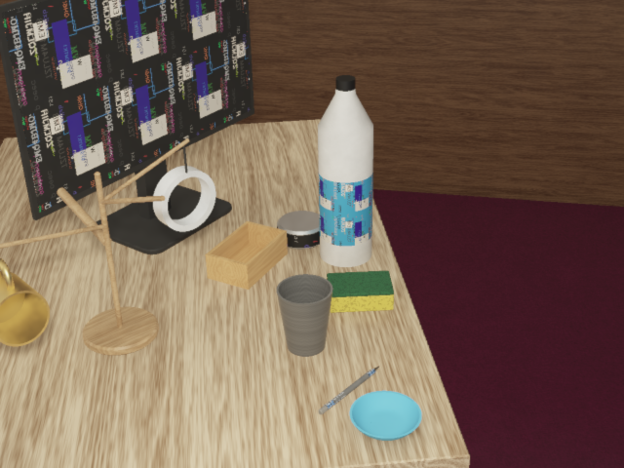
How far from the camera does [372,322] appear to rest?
1345 mm

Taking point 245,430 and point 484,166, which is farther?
point 484,166

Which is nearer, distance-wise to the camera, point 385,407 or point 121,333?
point 385,407

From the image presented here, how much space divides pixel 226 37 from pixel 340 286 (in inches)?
21.80

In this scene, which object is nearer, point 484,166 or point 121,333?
point 121,333

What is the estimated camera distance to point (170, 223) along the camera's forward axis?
1.315 meters

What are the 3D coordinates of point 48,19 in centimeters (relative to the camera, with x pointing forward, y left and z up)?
(131.1, 38.5, 31.3)

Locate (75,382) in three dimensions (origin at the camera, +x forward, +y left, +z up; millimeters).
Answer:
(1233, 325, -204)

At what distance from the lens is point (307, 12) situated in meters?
3.517

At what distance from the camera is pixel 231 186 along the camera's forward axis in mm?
1760

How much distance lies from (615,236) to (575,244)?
17.5 centimetres

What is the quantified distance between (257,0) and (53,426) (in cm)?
265.3

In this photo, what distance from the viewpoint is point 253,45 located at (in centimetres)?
362.8

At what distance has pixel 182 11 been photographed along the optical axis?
153.2 cm

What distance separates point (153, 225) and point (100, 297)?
224mm

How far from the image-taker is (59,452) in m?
1.112

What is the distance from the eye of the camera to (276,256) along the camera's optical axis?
149.3 centimetres
